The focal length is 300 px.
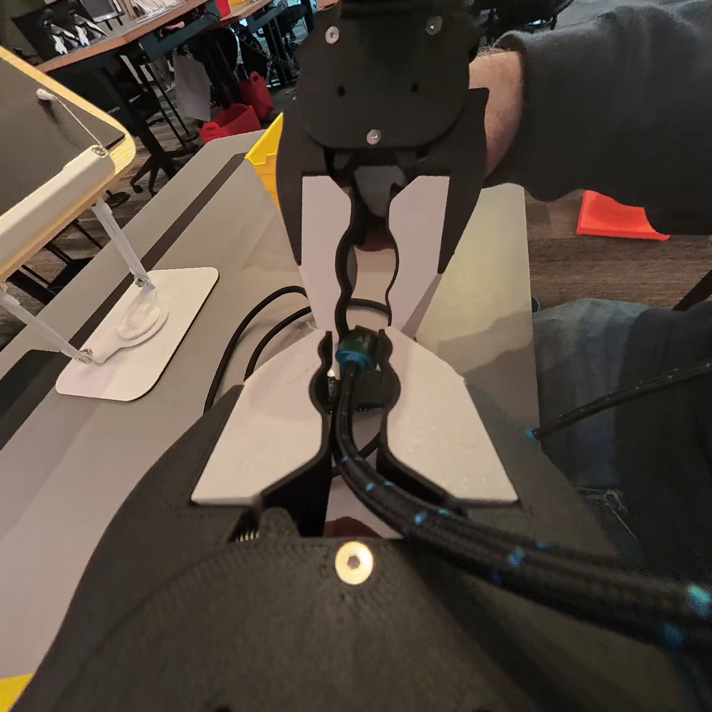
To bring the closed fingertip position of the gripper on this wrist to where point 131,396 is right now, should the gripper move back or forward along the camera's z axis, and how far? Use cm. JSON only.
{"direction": "forward", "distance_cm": 21.0}

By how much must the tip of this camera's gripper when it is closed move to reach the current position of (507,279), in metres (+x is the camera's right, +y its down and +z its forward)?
(0.164, -0.073, 0.181)

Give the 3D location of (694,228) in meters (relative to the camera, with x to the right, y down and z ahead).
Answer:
(0.270, -0.102, 0.238)

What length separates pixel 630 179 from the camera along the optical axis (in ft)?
0.681

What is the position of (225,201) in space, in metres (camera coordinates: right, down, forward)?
(-0.257, -0.305, 0.588)

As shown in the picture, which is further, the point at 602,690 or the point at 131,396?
the point at 131,396

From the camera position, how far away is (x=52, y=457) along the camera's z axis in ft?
1.096

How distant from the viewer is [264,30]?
3084mm

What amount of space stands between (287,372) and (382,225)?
0.402ft

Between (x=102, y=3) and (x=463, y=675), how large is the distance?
3896mm

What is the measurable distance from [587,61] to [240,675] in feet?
0.943

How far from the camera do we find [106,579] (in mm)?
51

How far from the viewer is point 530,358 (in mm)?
268

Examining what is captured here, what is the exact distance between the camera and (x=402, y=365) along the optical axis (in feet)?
0.333

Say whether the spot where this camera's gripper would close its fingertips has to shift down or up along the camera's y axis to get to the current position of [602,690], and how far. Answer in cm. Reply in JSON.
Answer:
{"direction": "down", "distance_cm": 5.2}

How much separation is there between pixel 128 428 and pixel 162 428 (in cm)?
4.5

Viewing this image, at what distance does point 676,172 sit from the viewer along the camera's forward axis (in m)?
0.197

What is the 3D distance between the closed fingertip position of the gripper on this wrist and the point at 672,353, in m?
0.270

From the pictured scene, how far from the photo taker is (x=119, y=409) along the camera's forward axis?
34.9cm

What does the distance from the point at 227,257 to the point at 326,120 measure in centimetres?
40.0

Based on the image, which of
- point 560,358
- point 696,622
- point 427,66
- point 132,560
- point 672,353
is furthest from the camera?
point 560,358

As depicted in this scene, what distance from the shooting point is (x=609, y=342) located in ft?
0.932

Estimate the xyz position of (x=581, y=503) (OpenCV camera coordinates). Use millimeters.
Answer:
(47, 30, 62)

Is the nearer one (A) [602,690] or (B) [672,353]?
(A) [602,690]

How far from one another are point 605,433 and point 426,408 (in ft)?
0.796

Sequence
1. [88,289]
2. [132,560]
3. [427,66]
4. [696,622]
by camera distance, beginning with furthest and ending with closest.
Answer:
1. [88,289]
2. [427,66]
3. [132,560]
4. [696,622]
